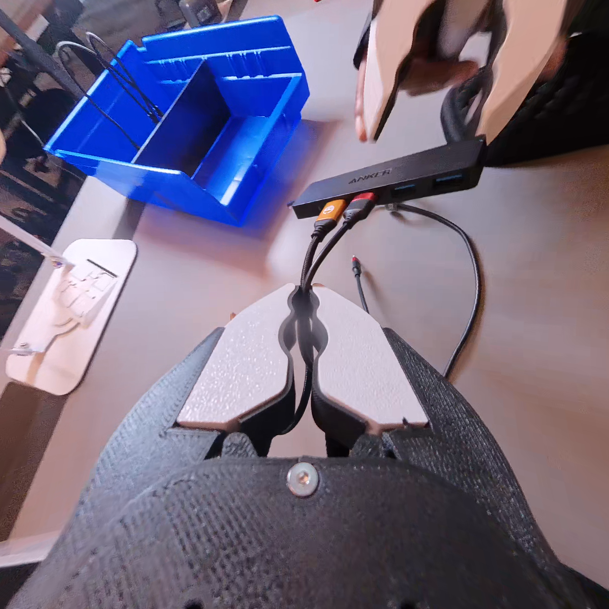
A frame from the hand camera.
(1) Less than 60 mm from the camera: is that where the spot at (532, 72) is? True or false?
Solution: False.
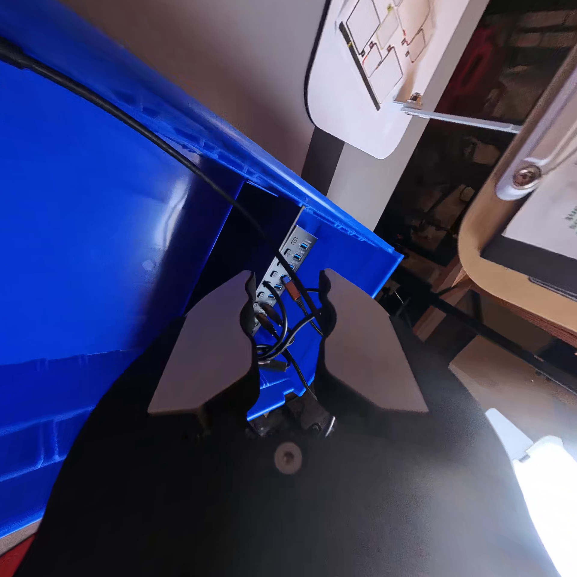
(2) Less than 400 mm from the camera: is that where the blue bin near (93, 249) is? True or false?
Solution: True.
